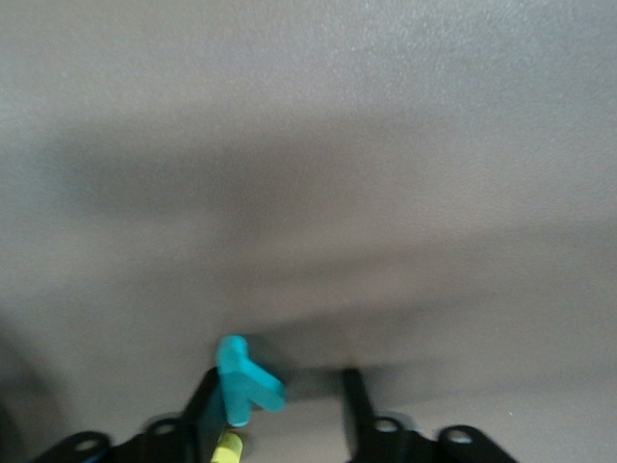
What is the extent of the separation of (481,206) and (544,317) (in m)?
0.050

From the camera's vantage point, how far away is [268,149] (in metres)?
0.126

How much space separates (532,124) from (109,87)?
12.9cm

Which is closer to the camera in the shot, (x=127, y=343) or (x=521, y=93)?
(x=521, y=93)

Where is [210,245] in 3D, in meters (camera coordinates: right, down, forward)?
(-0.033, 0.005, 0.137)

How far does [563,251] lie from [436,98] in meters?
0.068

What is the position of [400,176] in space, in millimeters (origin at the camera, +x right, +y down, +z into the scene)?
(29, -17, 128)

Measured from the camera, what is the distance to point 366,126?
0.405ft

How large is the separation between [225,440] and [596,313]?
146 mm

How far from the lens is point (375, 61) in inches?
4.64

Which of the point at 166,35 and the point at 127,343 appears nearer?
the point at 166,35

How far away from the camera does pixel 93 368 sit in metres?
0.153

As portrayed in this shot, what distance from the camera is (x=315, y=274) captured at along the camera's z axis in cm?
13.9

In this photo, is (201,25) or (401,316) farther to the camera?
(401,316)

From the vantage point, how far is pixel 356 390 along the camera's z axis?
13.9 cm

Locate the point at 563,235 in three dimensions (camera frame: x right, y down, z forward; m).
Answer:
(0.085, 0.001, 0.133)

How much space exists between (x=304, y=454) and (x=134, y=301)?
93 millimetres

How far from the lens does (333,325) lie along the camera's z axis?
0.145 meters

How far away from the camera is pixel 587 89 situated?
0.390 ft

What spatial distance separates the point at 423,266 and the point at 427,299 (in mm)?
12

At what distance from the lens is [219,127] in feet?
0.408
